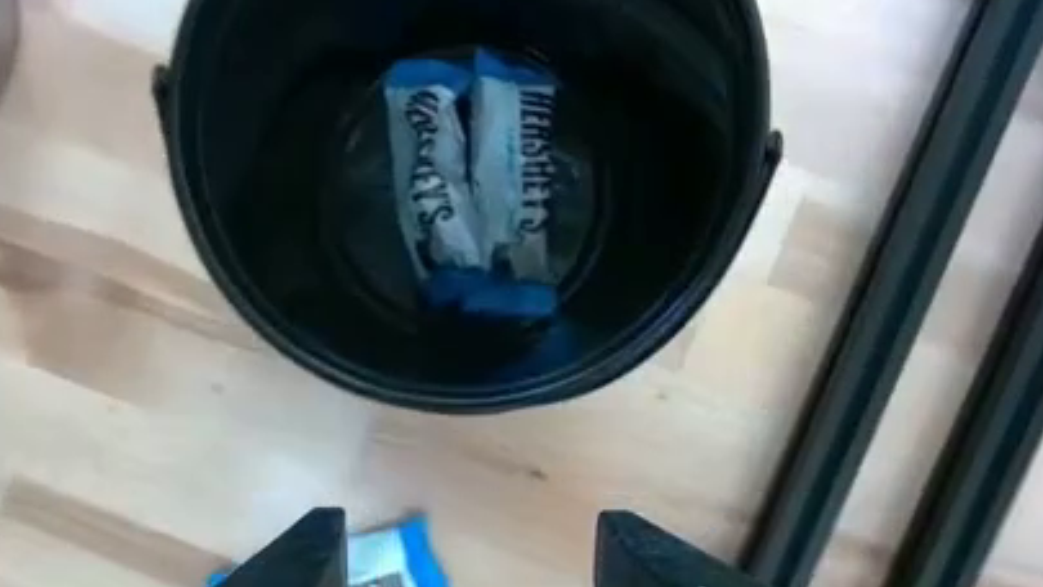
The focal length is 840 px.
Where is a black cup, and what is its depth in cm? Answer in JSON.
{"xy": [637, 24], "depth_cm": 26.3}
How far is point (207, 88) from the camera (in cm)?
21.6
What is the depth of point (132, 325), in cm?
33.3
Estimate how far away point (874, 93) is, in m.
0.306
